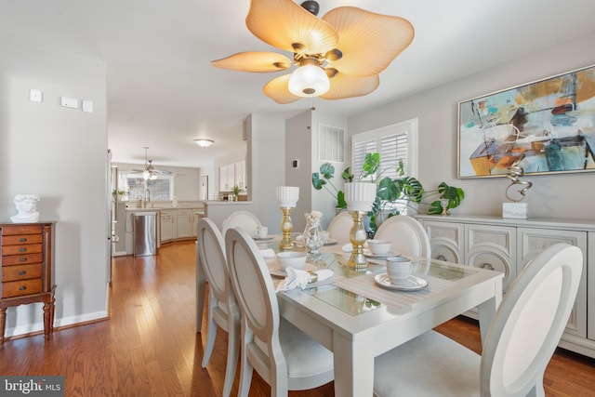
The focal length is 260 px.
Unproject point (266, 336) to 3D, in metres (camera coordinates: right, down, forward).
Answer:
(-0.13, 0.55, 1.06)

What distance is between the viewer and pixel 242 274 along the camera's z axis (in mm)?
1192

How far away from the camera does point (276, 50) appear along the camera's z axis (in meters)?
2.29

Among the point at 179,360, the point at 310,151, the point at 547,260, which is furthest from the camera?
the point at 310,151

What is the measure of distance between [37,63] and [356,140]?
3.54 meters

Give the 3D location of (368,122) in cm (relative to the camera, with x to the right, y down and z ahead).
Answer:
(102, -110, 381)

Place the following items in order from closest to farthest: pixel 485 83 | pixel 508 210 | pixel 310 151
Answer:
1. pixel 508 210
2. pixel 485 83
3. pixel 310 151

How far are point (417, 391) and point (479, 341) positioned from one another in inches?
64.4

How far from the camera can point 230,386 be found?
1416mm

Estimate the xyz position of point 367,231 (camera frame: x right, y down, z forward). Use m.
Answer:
(0.92, 0.44, 3.47)

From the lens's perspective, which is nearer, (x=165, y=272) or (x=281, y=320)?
(x=281, y=320)

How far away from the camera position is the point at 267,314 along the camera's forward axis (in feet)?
3.38

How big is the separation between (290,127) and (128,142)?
4146mm

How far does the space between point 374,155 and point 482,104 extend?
3.92ft

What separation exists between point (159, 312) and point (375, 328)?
2504 mm

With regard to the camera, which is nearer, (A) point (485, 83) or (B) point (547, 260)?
(B) point (547, 260)

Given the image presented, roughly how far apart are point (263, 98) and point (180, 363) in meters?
2.91

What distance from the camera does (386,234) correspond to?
205cm

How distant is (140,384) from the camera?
1.58m

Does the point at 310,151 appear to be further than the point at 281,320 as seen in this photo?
Yes

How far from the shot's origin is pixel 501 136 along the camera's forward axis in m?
2.46

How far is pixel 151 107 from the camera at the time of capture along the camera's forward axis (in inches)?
148

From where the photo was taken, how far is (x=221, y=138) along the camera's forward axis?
5750mm
